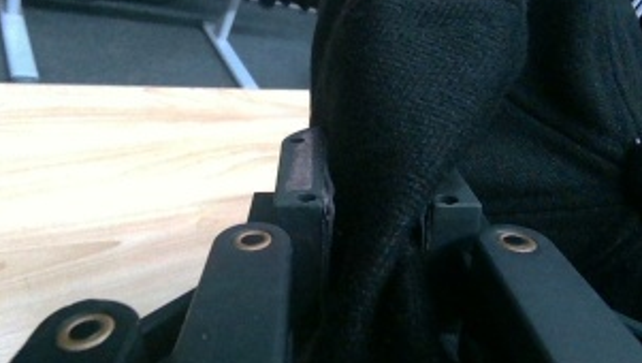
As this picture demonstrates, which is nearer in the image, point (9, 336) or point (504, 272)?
point (504, 272)

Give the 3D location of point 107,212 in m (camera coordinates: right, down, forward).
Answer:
(-0.164, 0.024, 0.354)

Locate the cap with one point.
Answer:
[502, 58]

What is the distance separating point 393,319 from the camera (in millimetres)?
83

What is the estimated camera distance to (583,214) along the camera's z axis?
0.473ft

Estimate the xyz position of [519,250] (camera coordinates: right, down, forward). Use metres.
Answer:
(0.031, 0.011, 0.073)

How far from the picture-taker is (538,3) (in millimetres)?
134

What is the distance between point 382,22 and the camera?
0.296ft

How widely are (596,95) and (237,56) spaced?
1940mm

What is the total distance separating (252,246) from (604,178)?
0.389 ft

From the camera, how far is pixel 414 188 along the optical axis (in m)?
0.082

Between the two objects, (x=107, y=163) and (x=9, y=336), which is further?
(x=107, y=163)

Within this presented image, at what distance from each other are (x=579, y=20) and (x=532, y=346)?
106mm

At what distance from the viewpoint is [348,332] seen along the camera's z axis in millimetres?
82

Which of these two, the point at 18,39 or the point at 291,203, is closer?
the point at 291,203

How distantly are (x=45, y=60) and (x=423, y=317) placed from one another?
163.7cm

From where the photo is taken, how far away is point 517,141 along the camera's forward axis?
0.146 metres

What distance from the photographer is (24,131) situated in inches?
14.73
